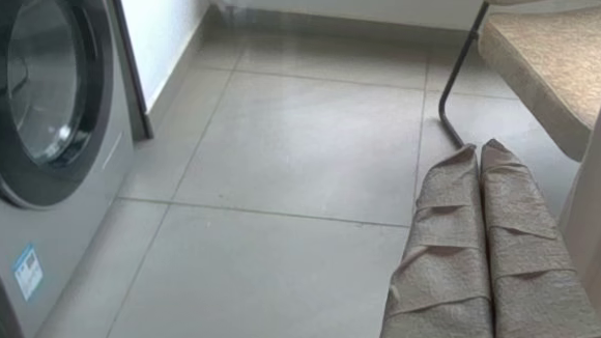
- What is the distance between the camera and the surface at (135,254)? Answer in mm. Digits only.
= 1573
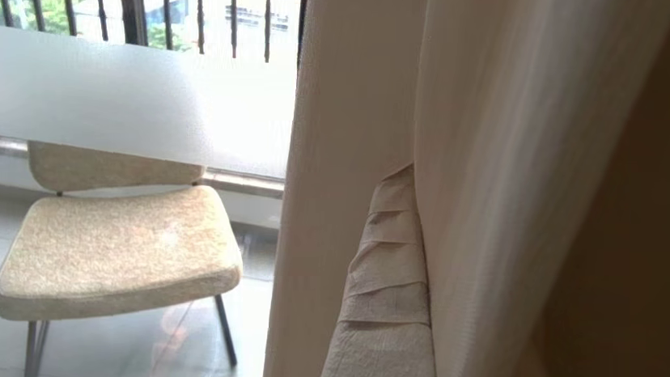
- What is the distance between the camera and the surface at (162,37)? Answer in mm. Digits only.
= 2032
